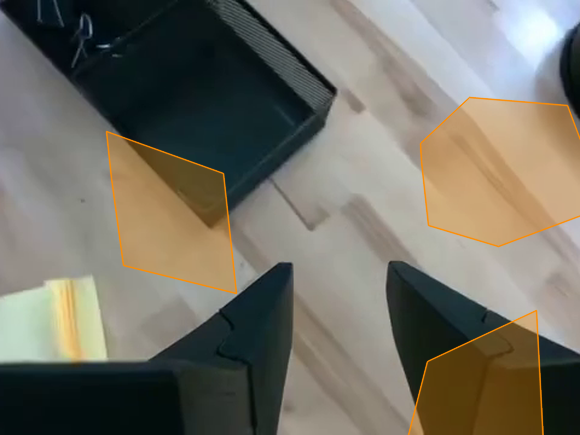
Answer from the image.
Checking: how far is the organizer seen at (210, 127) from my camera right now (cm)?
Approximately 26.7cm.

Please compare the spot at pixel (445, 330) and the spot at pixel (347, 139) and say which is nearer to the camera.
The spot at pixel (445, 330).

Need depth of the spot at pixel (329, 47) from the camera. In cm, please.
Approximately 28.5cm.

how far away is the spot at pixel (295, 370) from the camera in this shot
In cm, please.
Approximately 24.2cm.

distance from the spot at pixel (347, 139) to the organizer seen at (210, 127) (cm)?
Approximately 9.4cm.

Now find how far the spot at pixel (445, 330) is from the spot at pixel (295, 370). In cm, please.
Approximately 18.9cm.

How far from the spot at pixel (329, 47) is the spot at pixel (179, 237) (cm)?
Approximately 17.2cm.

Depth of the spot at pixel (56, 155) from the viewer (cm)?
Approximately 25.8cm.

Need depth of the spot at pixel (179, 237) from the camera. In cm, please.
Approximately 25.3cm.

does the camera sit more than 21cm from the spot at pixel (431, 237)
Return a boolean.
True

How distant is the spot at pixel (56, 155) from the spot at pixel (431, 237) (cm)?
Approximately 25.4cm.

